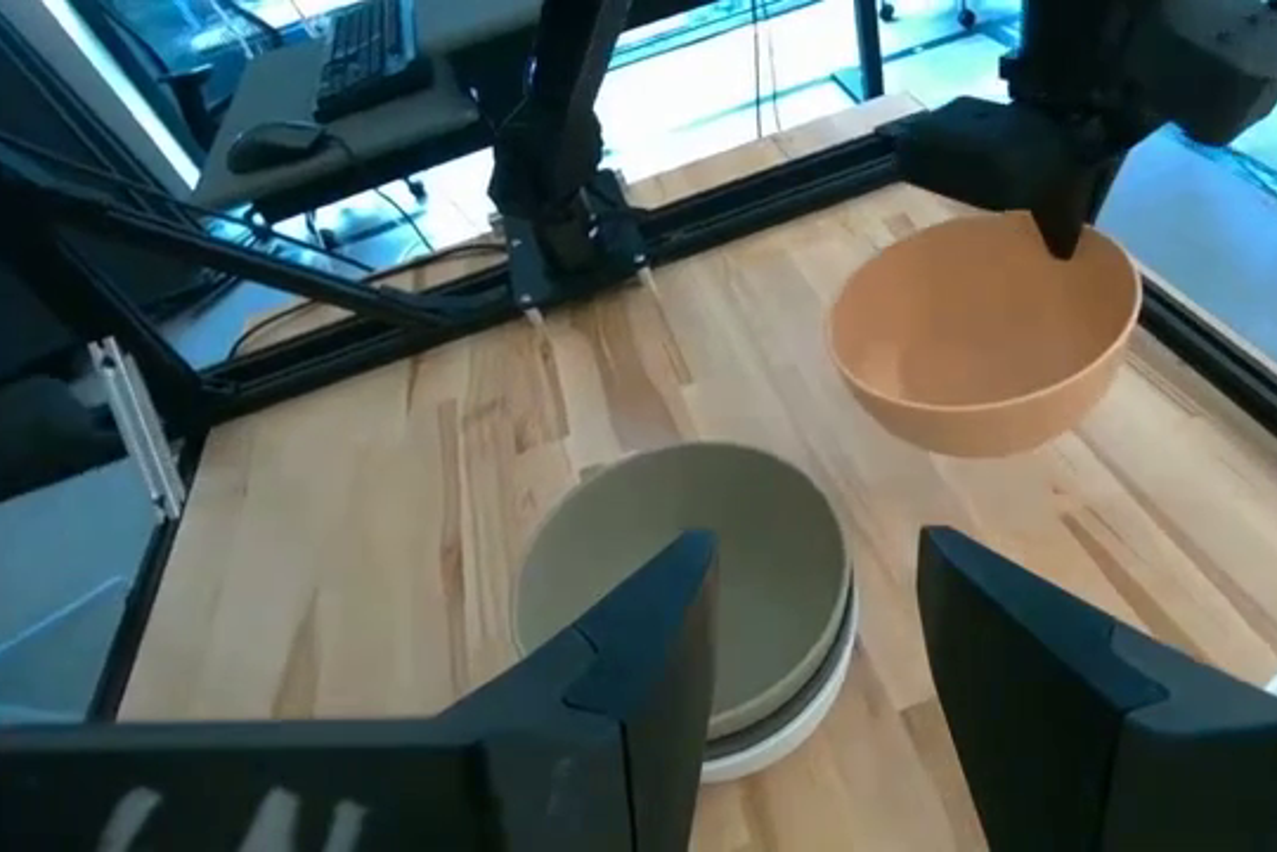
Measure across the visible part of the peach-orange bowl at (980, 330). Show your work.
Real span ≈ 14.3 cm
Edge pixels: (828, 334), (1129, 334)
Span in pixels = 1129 - 828 = 301 px
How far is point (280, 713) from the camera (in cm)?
46.1
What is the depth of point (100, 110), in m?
2.789
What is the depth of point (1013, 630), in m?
0.075
